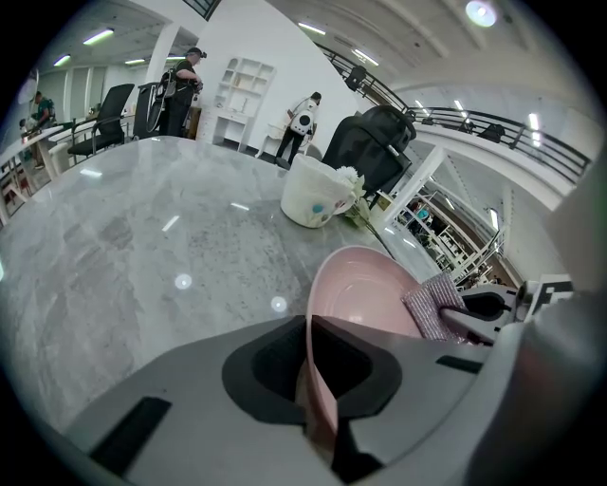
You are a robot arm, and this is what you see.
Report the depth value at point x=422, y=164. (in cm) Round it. 231 cm
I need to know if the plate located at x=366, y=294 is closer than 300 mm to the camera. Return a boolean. true
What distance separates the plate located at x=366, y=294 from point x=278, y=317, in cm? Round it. 12 cm
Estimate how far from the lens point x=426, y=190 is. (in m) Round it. 2.90 m
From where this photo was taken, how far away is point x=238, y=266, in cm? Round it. 13 cm
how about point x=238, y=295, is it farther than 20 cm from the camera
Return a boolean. false
